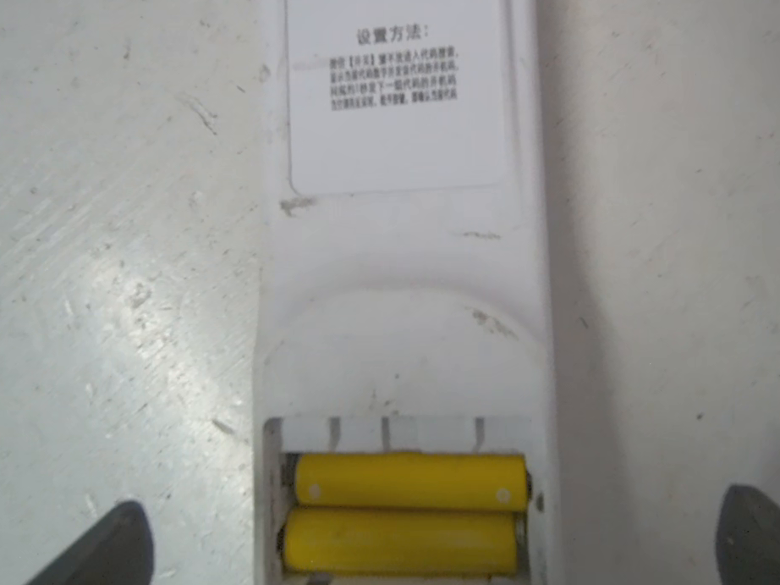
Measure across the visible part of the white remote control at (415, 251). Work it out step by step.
Real span: about 5.4 cm
Opposite edges: (260, 258), (547, 246)
Apparent span = sqrt((547 - 260)^2 + (258 - 246)^2) = 287 px
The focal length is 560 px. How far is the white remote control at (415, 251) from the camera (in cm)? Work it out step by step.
Depth = focal length * real span / apparent span = 560 * 5.4 / 287 = 10.5 cm
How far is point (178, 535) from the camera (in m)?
0.12
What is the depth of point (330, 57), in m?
0.11
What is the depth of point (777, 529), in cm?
7.9
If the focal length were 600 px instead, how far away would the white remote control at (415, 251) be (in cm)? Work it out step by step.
Depth = focal length * real span / apparent span = 600 * 5.4 / 287 = 11.3 cm
